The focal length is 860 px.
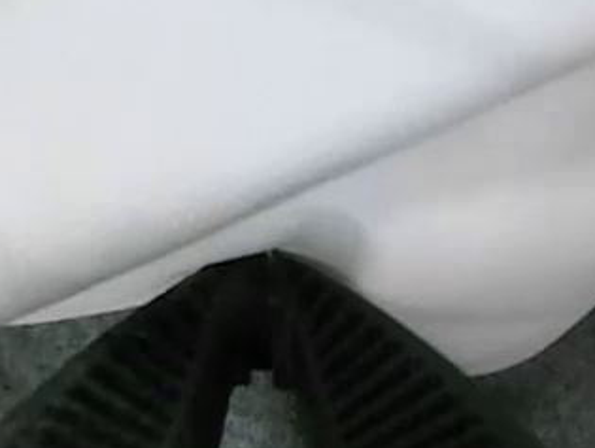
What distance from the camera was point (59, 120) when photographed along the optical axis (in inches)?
4.70

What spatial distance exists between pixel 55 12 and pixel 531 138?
0.070 meters

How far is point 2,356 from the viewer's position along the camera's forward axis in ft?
0.465

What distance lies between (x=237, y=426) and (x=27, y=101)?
0.060m

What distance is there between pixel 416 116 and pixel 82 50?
0.048 metres

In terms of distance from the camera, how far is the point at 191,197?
0.117m

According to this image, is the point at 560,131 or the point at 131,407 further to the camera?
the point at 560,131

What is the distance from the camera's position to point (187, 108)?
0.383 ft

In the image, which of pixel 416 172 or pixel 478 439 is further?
pixel 416 172

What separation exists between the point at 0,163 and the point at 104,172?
0.015m

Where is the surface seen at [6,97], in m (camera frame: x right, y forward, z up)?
(-0.041, 0.121, 0.018)

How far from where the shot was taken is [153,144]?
117 mm

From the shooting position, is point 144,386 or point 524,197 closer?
point 144,386

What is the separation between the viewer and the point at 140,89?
0.387 feet

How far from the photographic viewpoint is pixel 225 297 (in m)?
0.112

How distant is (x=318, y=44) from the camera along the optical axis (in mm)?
116

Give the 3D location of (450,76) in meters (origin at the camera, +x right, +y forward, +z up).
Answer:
(0.021, 0.113, 0.020)

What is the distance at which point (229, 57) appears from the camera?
117 millimetres

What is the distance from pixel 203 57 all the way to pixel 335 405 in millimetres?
51

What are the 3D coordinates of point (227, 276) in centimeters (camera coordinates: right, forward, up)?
(-0.9, 11.7, -0.7)

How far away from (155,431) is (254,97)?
4.6 centimetres
